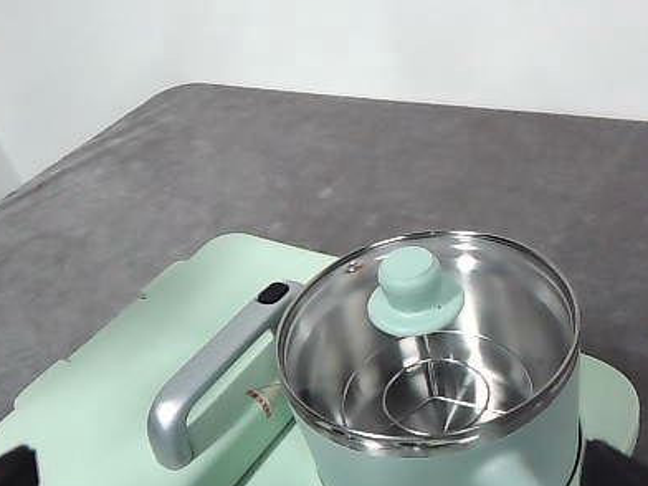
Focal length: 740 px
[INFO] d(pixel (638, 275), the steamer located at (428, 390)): 0.26 meters
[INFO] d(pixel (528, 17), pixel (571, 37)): 0.05 meters
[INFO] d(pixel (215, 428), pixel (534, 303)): 0.20 meters
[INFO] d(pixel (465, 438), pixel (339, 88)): 0.71 meters
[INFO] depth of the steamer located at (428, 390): 0.41 meters
